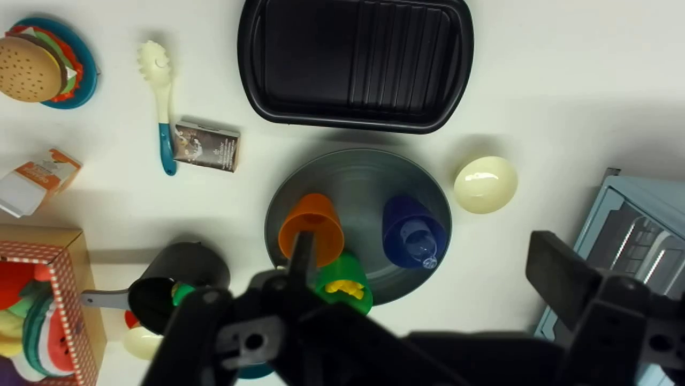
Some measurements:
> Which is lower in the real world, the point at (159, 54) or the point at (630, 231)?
point at (159, 54)
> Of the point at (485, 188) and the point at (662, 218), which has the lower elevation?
point at (485, 188)
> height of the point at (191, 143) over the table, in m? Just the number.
0.019
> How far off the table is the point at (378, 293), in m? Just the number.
0.025
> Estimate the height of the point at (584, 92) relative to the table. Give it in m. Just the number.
0.000
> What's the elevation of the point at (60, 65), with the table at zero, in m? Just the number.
0.043
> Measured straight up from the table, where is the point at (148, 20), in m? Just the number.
0.000
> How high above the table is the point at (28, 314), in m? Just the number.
0.096
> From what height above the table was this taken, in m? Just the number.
0.471
